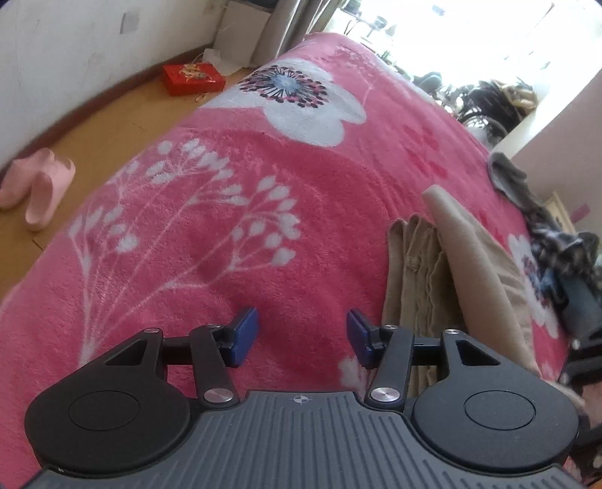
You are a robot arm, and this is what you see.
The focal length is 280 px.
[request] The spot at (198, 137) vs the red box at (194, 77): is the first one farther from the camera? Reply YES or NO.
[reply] NO
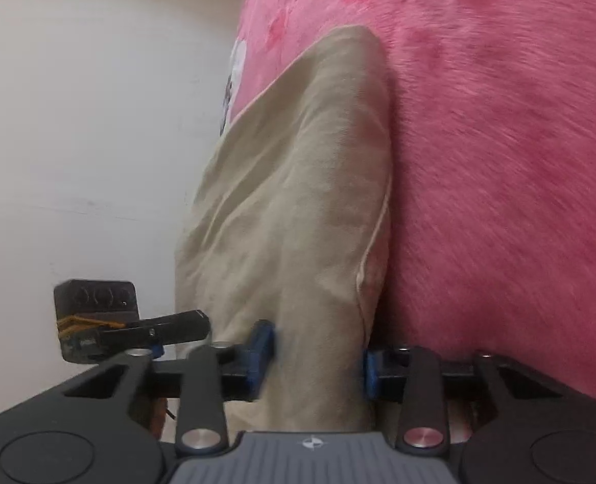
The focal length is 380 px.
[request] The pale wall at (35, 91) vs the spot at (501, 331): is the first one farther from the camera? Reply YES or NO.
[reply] YES
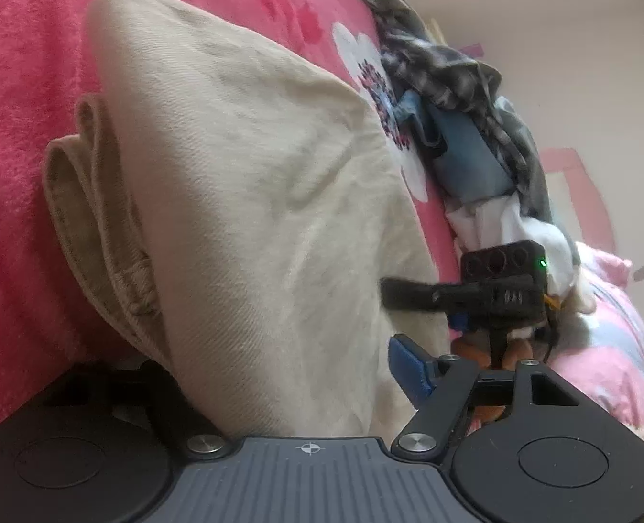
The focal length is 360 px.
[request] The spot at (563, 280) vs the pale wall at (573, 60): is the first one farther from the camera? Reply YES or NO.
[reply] NO
